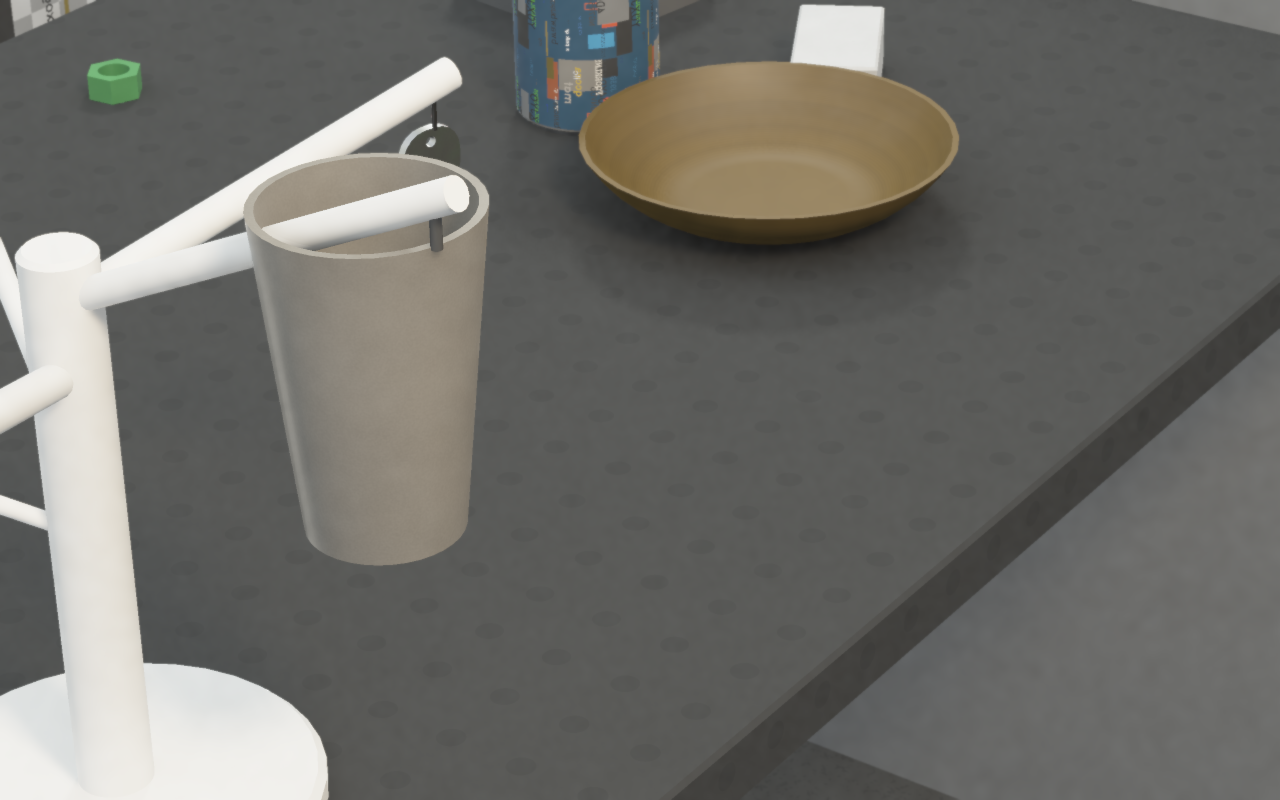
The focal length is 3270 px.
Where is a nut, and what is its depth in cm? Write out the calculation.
Pixel: (114, 81)
Opposite edges: (88, 84), (141, 79)
Apparent size = √((141 - 88)² + (84 - 79)²) = 53 px
True size ≈ 2.8 cm
Distance = focal length × true size / apparent size = 3270 × 2.8 / 53 = 172.8 cm
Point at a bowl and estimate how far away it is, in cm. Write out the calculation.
Pixel: (768, 149)
Opposite edges: (581, 153), (956, 153)
Apparent size = 956 - 581 = 375 px
True size ≈ 17.9 cm
Distance = focal length × true size / apparent size = 3270 × 17.9 / 375 = 156.1 cm
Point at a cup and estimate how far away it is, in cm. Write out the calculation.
Pixel: (374, 358)
Opposite edges: (366, 153), (366, 564)
Apparent size = 564 - 153 = 411 px
True size ≈ 12.8 cm
Distance = focal length × true size / apparent size = 3270 × 12.8 / 411 = 101.8 cm
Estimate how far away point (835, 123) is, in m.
1.630
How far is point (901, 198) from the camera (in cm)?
150.9
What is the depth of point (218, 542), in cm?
131.7
